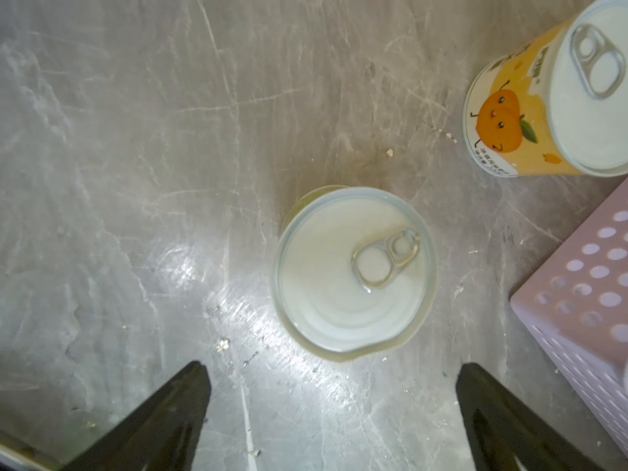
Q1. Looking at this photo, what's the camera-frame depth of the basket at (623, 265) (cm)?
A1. 14.1cm

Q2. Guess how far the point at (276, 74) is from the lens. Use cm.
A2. 15.5cm

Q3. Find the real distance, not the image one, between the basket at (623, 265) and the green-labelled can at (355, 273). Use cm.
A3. 16.1cm

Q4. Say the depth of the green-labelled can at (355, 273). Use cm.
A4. 11.6cm

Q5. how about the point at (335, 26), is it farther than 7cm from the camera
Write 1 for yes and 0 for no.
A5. 1

